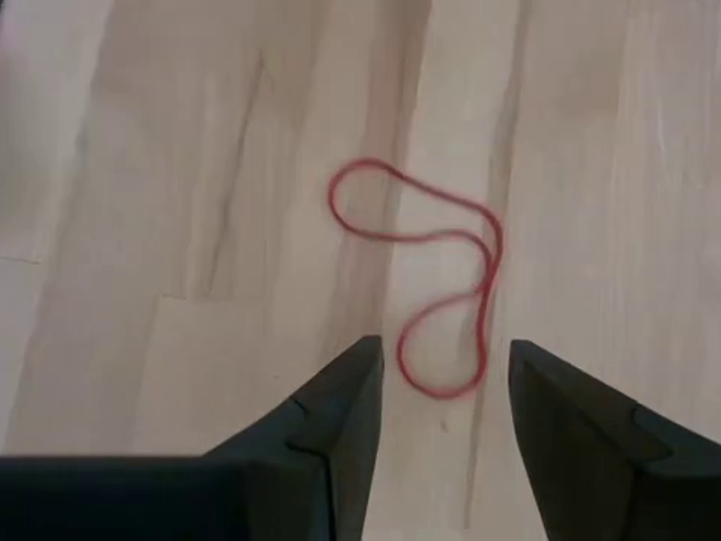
The range from the camera to point [475, 175] is 21.4 cm.
Point [86, 316] appears at a camera distance of 21.0 cm.
Judging by eye, point [164, 117] is 22.0 cm from the camera.
Point [307, 200] appears at a camera distance of 21.4 cm.
From the lens, point [412, 305] is about 20.8 cm away.
A string stretched from point [412, 305] to point [491, 394] would measure 5.0 cm.
The Euclidean distance from point [86, 316] to point [164, 117] measures 9.0 cm.
